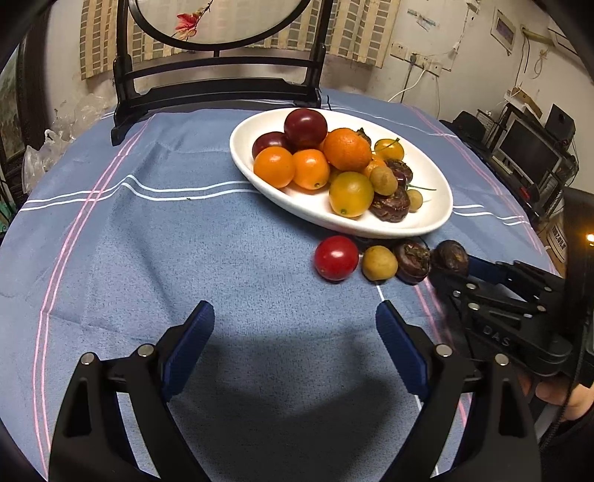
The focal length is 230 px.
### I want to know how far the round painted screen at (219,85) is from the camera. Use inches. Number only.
12.0

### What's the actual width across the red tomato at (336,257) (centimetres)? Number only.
3.3

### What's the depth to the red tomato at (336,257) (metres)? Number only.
0.149

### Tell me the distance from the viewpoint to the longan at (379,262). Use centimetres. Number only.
15.4

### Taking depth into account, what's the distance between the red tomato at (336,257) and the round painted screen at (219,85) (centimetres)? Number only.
35.4

